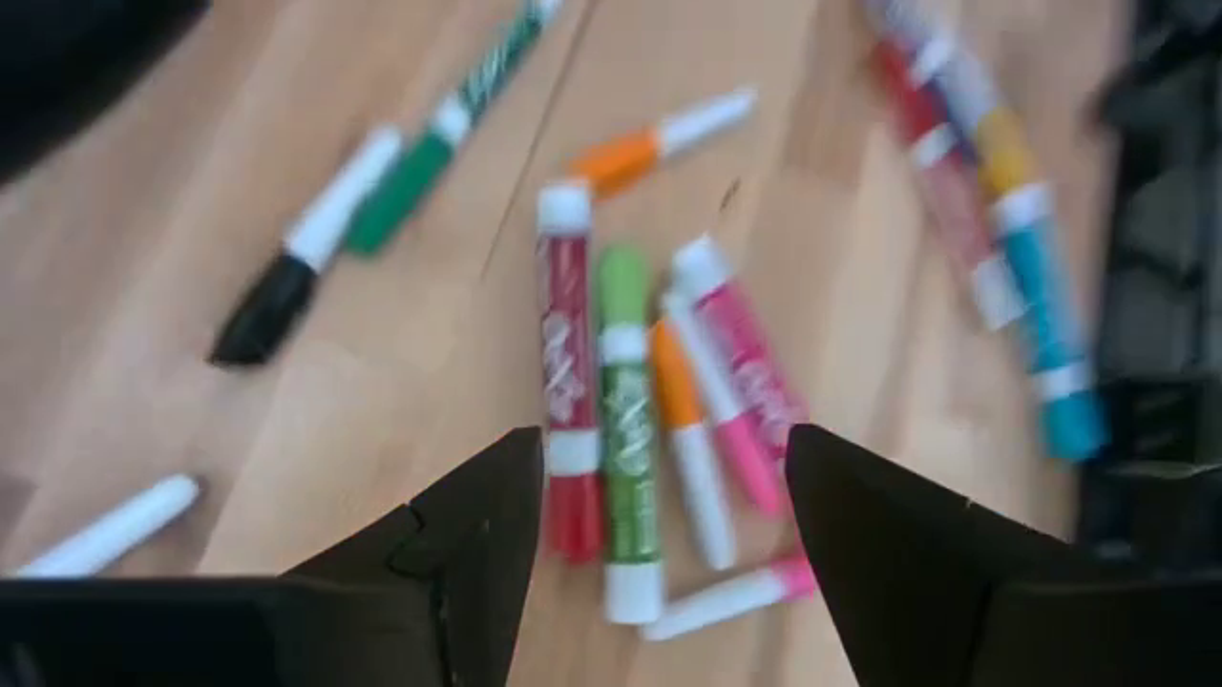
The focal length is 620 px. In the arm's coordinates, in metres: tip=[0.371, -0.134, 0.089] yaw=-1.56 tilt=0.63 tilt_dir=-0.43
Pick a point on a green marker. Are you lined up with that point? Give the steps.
Green marker: at (625, 411)
Spot straight below the gripper: (562, 468)
Offset right in the image ≈ 0.020 m
Offset up in the image ≈ 0.019 m
Image right, in the arm's axes = (cos(yaw), sin(yaw)) = (cos(-1.56), sin(-1.56)) = (0.011, -1.000)
Image up, in the arm's axes = (-sin(yaw), cos(yaw)) = (1.000, 0.011)
Move = offset right × image right + offset up × image up = 0.020 × (0.011, -1.000) + 0.019 × (1.000, 0.011) = (0.019, -0.020) m
New position = tip + move = (0.371, -0.134) + (0.019, -0.020) = (0.390, -0.154) m
Length of the move = √(0.019² + (-0.020)²) = 0.028 m
Lined up (within 0.02 m)? 0.028 ≥ 0.02, so no
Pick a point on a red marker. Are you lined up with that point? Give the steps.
Red marker: at (568, 363)
Spot straight below the gripper: (562, 468)
Offset right in the image ≈ 0.001 m
Offset up in the image ≈ 0.034 m
Image right, in the arm's axes = (cos(yaw), sin(yaw)) = (cos(-1.56), sin(-1.56)) = (0.011, -1.000)
Image up, in the arm's axes = (-sin(yaw), cos(yaw)) = (1.000, 0.011)
Move = offset right × image right + offset up × image up = 0.001 × (0.011, -1.000) + 0.034 × (1.000, 0.011) = (0.034, -0.001) m
New position = tip + move = (0.371, -0.134) + (0.034, -0.001) = (0.405, -0.135) m
Length of the move = √(0.034² + (-0.001)²) = 0.034 m
Lined up (within 0.02 m)? 0.034 ≥ 0.02, so no
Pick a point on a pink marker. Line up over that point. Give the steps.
Pink marker: at (745, 363)
Spot straight below the gripper: (562, 468)
Offset right in the image ≈ 0.064 m
Offset up in the image ≈ 0.037 m
Image right, in the arm's axes = (cos(yaw), sin(yaw)) = (cos(-1.56), sin(-1.56)) = (0.011, -1.000)
Image up, in the arm's axes = (-sin(yaw), cos(yaw)) = (1.000, 0.011)
Move = offset right × image right + offset up × image up = 0.064 × (0.011, -1.000) + 0.037 × (1.000, 0.011) = (0.038, -0.064) m
New position = tip + move = (0.371, -0.134) + (0.038, -0.064) = (0.409, -0.198) m
Length of the move = √(0.038² + (-0.064)²) = 0.074 m
Lined up already (within 0.02 m)? 0.074 ≥ 0.02, so no
